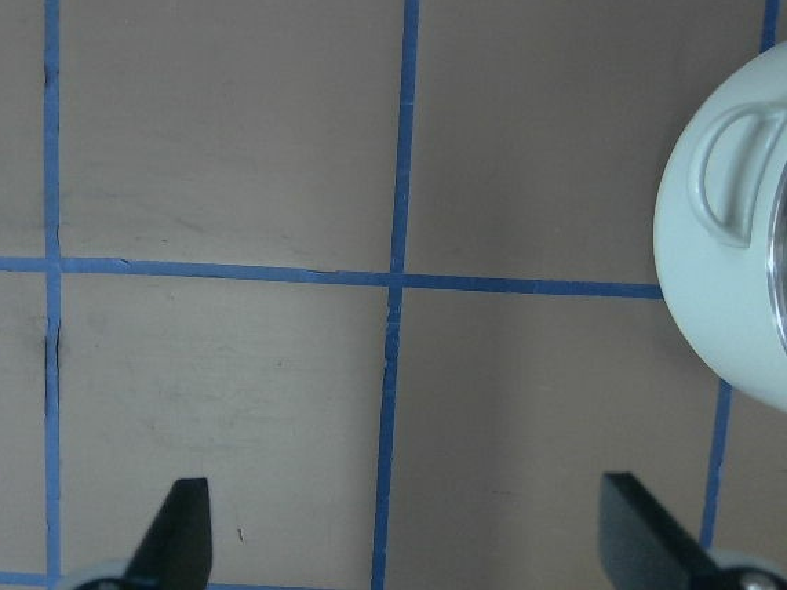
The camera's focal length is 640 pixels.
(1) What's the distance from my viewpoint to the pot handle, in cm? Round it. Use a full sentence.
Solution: The range from the camera to the pot handle is 33 cm.
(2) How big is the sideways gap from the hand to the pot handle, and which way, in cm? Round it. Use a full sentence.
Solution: Lining my fingers up with the pot handle takes a sideways move of 19 cm right.
